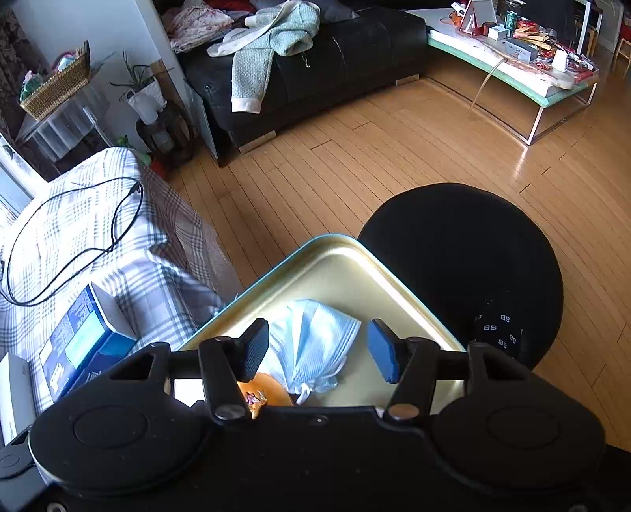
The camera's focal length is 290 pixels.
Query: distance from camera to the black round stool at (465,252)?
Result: 41.9 cm
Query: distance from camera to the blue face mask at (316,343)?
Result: 24.0 cm
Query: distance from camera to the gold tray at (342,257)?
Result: 30.1 cm
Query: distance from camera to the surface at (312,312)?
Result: 25.4 cm
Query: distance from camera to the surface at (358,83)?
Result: 104.3 cm
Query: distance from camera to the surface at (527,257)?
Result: 39.4 cm
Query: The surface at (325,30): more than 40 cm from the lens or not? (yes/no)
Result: yes
